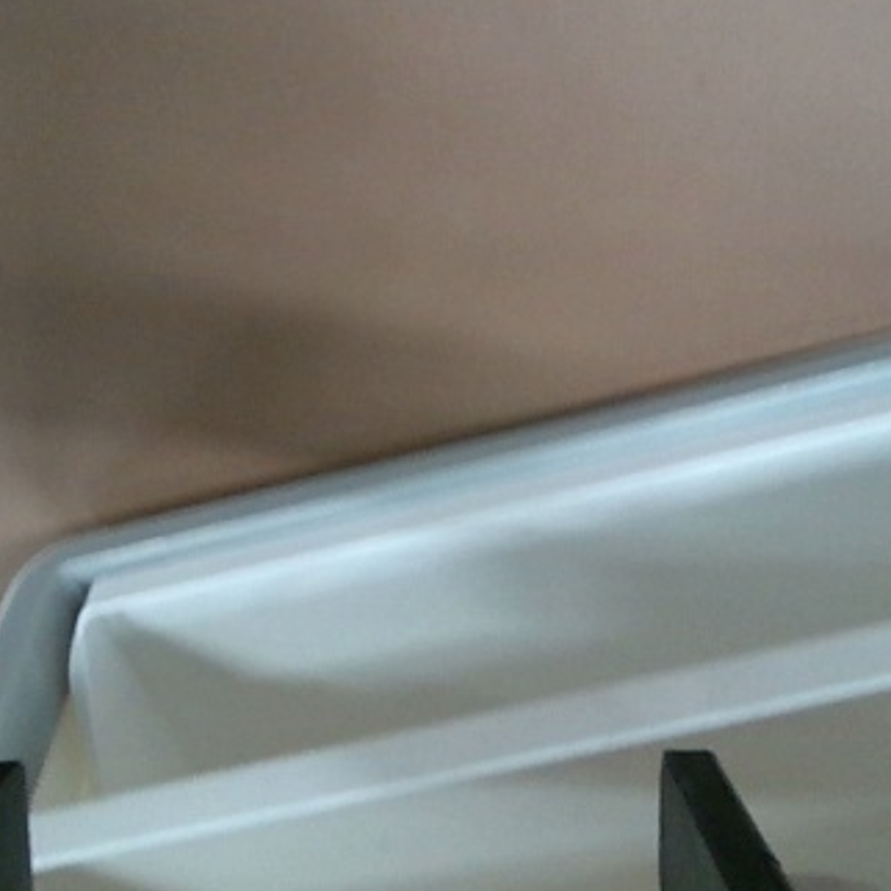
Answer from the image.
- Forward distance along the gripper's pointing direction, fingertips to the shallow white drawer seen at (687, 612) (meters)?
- Roughly 0.087 meters.
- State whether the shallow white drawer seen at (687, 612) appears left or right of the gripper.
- Right.
